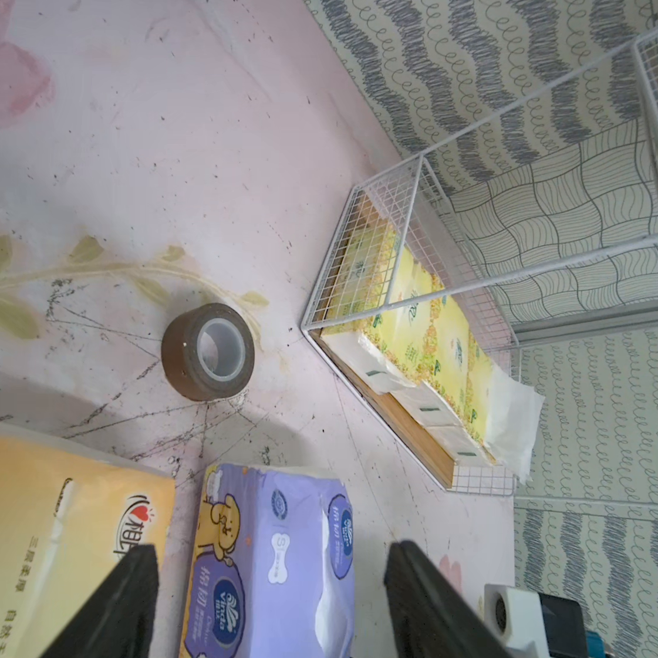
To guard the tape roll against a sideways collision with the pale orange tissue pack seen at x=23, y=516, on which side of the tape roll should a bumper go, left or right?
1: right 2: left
2
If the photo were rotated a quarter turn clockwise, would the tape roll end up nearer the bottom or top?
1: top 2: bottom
1
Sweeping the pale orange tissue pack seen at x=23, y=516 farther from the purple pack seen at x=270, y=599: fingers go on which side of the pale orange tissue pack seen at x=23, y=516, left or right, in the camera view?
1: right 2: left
1
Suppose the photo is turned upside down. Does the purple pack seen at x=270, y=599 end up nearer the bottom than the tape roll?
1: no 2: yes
1
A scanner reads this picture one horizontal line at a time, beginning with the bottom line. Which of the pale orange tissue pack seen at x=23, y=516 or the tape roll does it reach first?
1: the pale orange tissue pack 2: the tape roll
1
